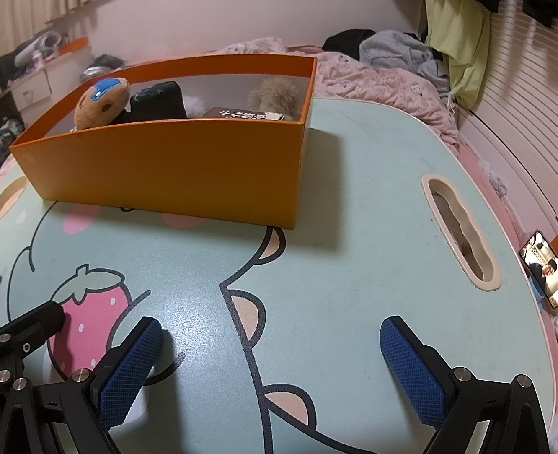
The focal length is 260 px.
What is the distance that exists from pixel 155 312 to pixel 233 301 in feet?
0.139

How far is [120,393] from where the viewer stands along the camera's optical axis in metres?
0.061

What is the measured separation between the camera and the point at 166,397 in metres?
0.091

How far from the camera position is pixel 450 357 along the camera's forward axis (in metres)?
0.102

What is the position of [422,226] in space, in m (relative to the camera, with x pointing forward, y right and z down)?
(0.159, 0.099, -0.002)

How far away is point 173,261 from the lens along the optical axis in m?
0.138

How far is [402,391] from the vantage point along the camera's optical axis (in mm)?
94

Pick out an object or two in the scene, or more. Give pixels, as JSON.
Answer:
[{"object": "tan fluffy toy", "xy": [276, 94]}, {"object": "dark printed box", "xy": [244, 114]}, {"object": "phone", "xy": [548, 270]}]

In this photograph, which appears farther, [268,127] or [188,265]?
[188,265]

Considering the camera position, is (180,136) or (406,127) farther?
(406,127)

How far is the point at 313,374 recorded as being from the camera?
4.01 inches

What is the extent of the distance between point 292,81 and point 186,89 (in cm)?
9.6

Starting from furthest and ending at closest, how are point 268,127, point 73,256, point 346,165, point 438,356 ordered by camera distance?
1. point 346,165
2. point 73,256
3. point 268,127
4. point 438,356

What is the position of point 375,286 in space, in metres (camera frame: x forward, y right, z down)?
(0.131, 0.053, 0.032)

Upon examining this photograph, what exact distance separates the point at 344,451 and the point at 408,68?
113.1cm

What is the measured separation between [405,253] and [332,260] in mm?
48

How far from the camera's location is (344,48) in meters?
0.912

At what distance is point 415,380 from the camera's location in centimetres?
7.4
